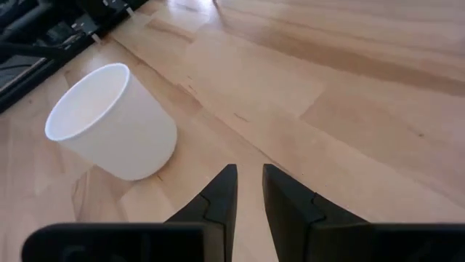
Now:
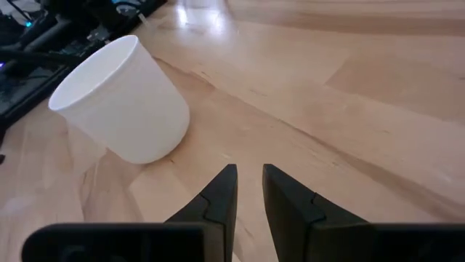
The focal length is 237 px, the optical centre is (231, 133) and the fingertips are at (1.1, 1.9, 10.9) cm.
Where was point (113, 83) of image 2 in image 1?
[109, 118]
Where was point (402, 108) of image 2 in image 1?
[359, 151]
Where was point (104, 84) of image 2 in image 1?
[101, 120]
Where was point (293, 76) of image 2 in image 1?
[272, 104]
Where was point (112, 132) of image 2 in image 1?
[107, 157]
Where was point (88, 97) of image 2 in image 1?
[86, 131]
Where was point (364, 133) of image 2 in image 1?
[326, 170]
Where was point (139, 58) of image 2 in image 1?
[131, 90]
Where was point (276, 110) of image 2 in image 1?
[255, 137]
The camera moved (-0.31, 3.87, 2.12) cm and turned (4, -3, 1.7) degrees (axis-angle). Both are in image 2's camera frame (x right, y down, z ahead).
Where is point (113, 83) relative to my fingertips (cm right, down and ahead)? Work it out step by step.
In image 1: (109, 118)
Lens distortion: small
With the camera's turn undone = (109, 118) rotated by (-4, 3, -1.7) degrees = (124, 138)
Disparity in y = 138 - 83 = 55 px
Pixels from centre = 138 - 133 = 5 px
Depth = (focal length * move down - pixels from centre * move ahead) / disparity = (237 * 3.87 - 5 * 2.12) / 55 = (917.19 - 10.6) / 55 = 906.59 / 55 = 16.5 cm
Right of the camera = (x - centre x) * depth / focal length = (113 - 231) * 16.5 / 237 = -8.2 cm
Down from the camera = (y - centre y) * depth / focal length = (83 - 133) * 16.5 / 237 = -3.5 cm
Offset = (right, down, depth) - fingertips = (-8.2, -3.5, 16.5) - (1.1, 1.9, 10.9) = (-9.3, -5.4, 5.6) cm
Between the fingers? no
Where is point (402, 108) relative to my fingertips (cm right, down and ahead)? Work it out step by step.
In image 1: (359, 151)
Lens distortion: small
With the camera's turn undone = (359, 151) rotated by (-4, 3, -1.7) degrees = (377, 164)
Disparity in y = 164 - 108 = 56 px
Pixels from centre = 164 - 133 = 31 px
Depth = (focal length * move down - pixels from centre * move ahead) / disparity = (237 * 3.87 - 31 * 2.12) / 56 = (917.19 - 65.72) / 56 = 851.47 / 56 = 15.2 cm
Right of the camera = (x - centre x) * depth / focal length = (402 - 231) * 15.2 / 237 = 11.0 cm
Down from the camera = (y - centre y) * depth / focal length = (108 - 133) * 15.2 / 237 = -1.6 cm
Offset = (right, down, depth) - fingertips = (11.0, -1.6, 15.2) - (1.1, 1.9, 10.9) = (9.9, -3.5, 4.3) cm
Between the fingers? no
